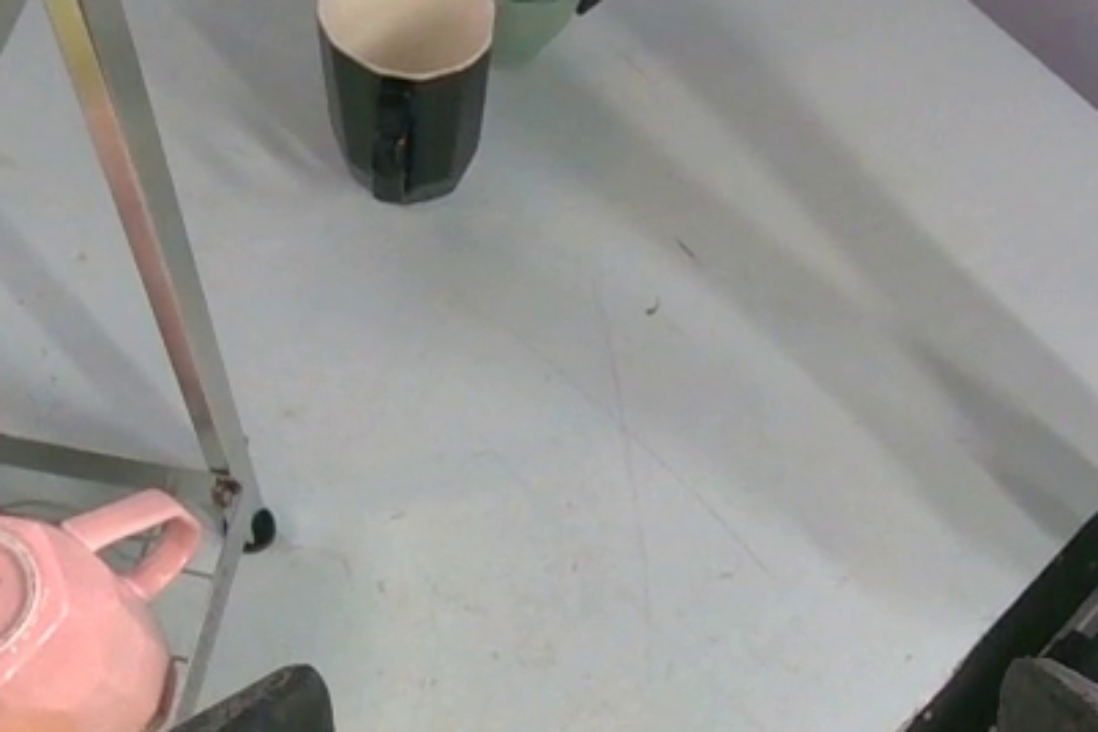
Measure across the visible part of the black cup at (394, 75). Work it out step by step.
Actual size ≈ 7.5 cm
Endpoints: (326, 75), (487, 75)
Size in pixels = 487 − 326 = 161 px
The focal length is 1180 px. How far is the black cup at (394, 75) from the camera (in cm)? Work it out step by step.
Distance from the camera = focal length × actual size / size in pixels = 1180 × 7.5 / 161 = 55.0 cm
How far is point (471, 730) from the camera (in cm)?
53.8
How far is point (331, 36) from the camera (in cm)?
53.9
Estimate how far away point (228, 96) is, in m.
0.650
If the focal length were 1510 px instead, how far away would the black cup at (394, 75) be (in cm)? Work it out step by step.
Distance from the camera = focal length × actual size / size in pixels = 1510 × 7.5 / 161 = 70.3 cm
